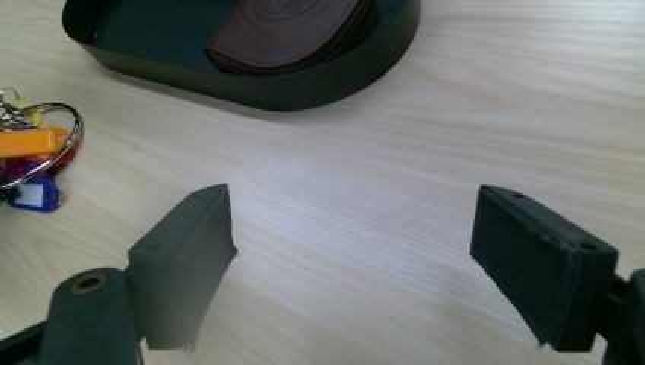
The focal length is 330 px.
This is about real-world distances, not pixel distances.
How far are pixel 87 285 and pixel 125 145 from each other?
189 mm

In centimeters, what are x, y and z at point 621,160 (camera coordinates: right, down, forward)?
(12.8, -0.9, 14.1)

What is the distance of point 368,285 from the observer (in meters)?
0.14

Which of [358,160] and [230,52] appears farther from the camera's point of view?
[230,52]

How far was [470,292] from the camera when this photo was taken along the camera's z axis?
0.13 meters

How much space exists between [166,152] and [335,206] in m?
0.12

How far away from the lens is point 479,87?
17.4 centimetres

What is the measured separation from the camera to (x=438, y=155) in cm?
16.3

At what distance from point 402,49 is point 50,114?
0.27 m

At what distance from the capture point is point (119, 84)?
257mm

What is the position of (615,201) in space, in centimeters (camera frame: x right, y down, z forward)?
(12.0, 0.8, 13.5)

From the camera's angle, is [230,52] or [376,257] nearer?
[376,257]

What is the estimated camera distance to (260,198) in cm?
17.8

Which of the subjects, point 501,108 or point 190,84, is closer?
point 501,108

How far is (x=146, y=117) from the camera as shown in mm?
231

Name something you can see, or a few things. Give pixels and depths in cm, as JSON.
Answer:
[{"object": "dark oval tray", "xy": [251, 79], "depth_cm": 17.8}, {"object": "brown leather pouch", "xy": [291, 25], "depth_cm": 18.7}]

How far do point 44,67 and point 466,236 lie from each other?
1.219 feet

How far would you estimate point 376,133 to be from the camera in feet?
0.58
